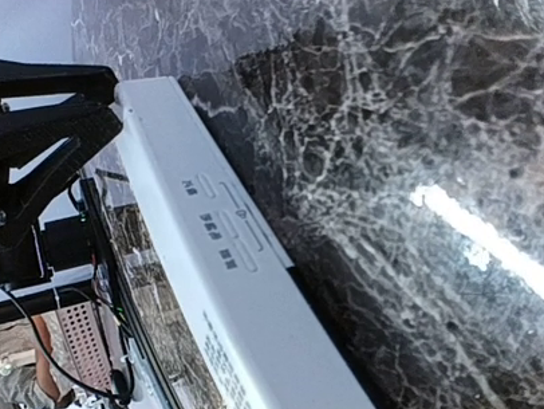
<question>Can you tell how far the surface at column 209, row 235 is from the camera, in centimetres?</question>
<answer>approx. 12 cm</answer>
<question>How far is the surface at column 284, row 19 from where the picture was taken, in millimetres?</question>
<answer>approx. 101 mm</answer>
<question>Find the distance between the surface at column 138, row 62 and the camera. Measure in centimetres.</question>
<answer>approx. 23 cm</answer>
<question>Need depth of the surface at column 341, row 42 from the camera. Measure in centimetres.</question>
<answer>approx. 8 cm</answer>
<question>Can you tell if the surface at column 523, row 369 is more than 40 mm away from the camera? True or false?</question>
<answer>true</answer>
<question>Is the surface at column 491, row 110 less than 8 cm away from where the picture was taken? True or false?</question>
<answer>true</answer>
